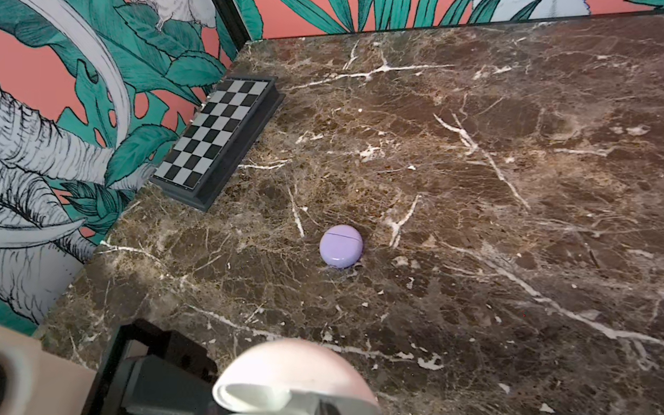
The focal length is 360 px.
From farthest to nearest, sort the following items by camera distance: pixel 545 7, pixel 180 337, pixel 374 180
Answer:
1. pixel 545 7
2. pixel 374 180
3. pixel 180 337

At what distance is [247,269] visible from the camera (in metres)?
0.47

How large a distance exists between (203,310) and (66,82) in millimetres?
428

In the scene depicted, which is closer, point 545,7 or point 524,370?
point 524,370

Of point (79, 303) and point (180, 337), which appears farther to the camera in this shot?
point (79, 303)

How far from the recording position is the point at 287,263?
0.46 m

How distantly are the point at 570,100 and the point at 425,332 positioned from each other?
0.30 meters

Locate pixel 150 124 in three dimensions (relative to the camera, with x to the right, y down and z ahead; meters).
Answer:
(-0.368, -0.156, 0.682)

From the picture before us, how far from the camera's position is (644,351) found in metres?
0.33

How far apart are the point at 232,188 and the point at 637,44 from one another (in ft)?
1.71

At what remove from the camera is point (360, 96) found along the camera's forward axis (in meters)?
0.59

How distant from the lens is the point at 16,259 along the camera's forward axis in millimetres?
509

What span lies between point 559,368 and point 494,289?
7.4cm

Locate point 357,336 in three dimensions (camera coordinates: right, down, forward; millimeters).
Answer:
(23, 125, 383)

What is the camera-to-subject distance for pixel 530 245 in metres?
0.39

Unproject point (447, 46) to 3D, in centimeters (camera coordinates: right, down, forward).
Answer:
(16.3, -22.2, 58.8)

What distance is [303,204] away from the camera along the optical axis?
0.50 meters

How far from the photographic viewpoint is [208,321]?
43.8 cm

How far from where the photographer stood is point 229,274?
0.47 meters

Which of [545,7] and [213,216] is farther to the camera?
[545,7]

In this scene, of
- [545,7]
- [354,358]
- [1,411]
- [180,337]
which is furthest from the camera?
[545,7]

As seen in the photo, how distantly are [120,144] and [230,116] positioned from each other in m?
0.23

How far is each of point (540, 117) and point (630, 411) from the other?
28.7cm
